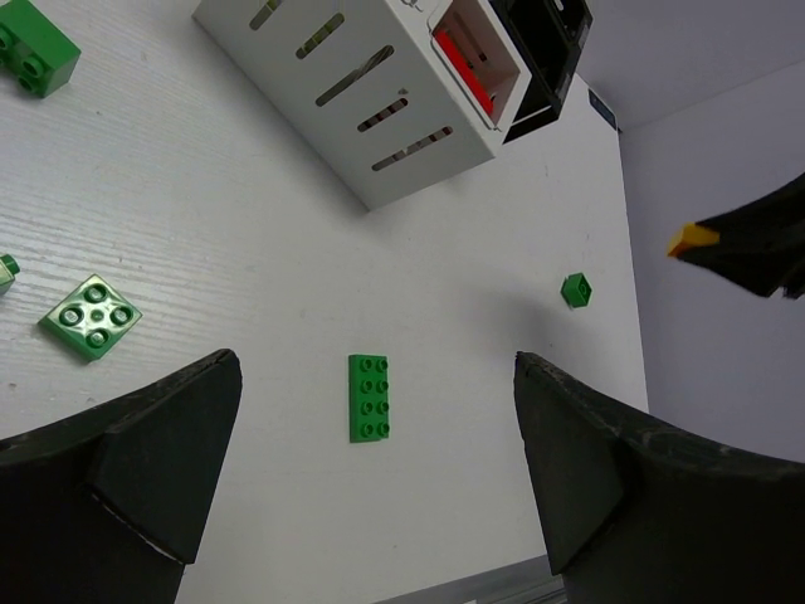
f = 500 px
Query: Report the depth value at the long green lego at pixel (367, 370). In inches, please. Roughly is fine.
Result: 15
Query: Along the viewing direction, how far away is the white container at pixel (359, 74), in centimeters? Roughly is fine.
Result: 32
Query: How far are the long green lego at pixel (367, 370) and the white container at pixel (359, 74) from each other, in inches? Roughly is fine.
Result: 8
